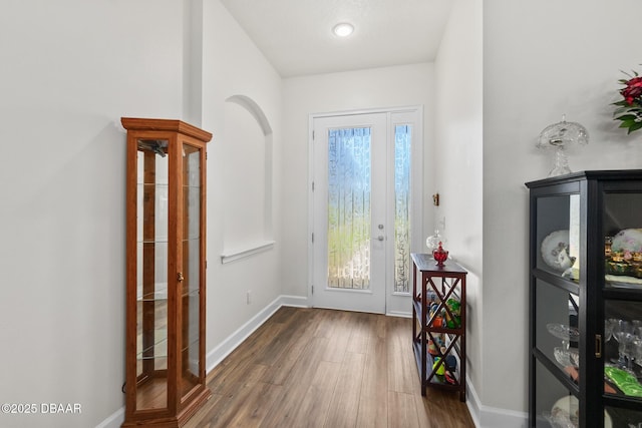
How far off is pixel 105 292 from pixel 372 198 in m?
2.81

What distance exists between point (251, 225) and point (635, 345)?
300 centimetres

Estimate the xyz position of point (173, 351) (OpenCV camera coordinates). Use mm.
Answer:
(-881, 818, 1694)

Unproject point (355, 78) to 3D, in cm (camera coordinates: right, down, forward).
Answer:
(44, -174, 365)

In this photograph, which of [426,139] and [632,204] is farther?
[426,139]

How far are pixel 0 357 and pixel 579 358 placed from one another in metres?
2.37

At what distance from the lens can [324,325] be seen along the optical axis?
10.6 feet

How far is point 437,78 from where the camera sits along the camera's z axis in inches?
126

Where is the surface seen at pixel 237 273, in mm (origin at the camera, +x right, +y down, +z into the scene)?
(-818, 578, 2781)

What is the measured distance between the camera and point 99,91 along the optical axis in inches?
59.6

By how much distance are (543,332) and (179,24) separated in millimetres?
3077

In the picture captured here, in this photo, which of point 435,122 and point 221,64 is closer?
point 221,64

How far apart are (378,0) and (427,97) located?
136 cm

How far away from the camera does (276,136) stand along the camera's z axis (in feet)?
12.1

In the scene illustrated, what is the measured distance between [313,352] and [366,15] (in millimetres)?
3151

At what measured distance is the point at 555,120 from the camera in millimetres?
1623

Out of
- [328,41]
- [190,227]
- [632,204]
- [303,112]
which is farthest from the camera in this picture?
[303,112]

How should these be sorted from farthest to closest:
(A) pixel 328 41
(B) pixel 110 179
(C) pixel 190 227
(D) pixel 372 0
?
(A) pixel 328 41 > (D) pixel 372 0 > (C) pixel 190 227 > (B) pixel 110 179

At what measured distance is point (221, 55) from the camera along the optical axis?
8.15ft

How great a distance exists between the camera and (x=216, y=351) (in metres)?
2.41

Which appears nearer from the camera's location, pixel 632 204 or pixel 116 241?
pixel 632 204

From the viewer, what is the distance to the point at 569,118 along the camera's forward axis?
1603 millimetres

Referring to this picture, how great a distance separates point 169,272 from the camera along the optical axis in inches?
67.2
